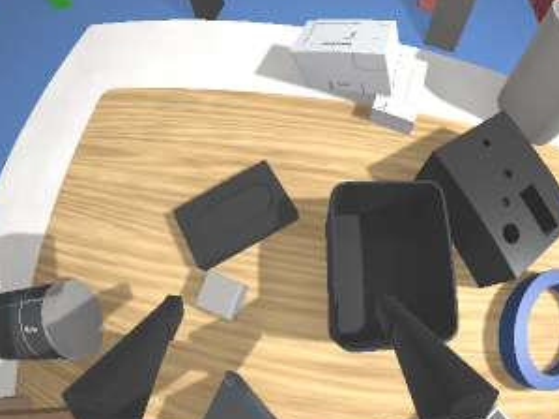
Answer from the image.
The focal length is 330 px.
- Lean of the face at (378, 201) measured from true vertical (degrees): 0
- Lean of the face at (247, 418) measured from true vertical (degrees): 32
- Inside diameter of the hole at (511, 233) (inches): 0.6
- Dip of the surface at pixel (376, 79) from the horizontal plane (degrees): 90
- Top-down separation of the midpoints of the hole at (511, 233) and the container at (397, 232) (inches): 3.5
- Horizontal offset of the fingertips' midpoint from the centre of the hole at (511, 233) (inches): 6.3
